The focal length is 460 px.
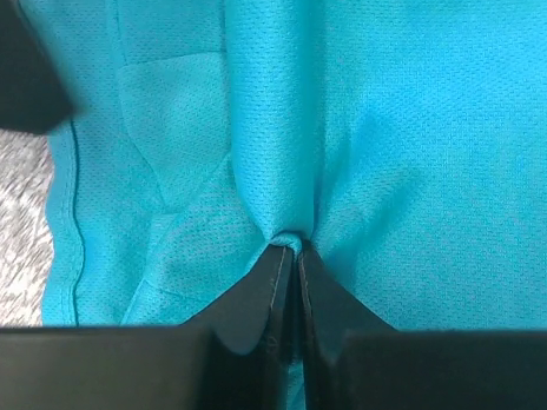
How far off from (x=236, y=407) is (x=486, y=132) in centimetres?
13.2

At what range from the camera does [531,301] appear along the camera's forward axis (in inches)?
5.89

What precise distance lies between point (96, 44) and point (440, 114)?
0.119 meters

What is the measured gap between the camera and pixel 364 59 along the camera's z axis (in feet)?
0.484

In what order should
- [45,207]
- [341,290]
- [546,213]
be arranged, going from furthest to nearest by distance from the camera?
[45,207]
[546,213]
[341,290]

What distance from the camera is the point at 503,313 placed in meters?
0.152

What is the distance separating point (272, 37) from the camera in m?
0.131

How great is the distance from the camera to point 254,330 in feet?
0.249

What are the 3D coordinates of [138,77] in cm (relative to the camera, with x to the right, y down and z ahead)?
(-4.6, -4.4, 15.8)

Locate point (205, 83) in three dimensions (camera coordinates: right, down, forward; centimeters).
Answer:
(-2.3, -4.1, 15.7)

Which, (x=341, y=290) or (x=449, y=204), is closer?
(x=341, y=290)

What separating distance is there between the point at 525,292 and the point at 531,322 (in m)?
0.010

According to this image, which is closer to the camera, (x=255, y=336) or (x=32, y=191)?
(x=255, y=336)

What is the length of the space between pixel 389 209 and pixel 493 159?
0.126 ft

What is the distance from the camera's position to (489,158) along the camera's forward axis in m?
0.149

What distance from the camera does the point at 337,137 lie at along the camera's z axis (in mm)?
149

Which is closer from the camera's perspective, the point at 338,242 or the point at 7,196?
the point at 338,242

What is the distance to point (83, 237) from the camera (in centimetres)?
16.5

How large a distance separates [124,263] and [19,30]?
8.7 cm

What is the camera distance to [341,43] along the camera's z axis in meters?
0.146

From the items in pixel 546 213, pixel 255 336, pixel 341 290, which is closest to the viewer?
pixel 255 336

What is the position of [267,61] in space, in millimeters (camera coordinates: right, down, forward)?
(-2, -41, 133)
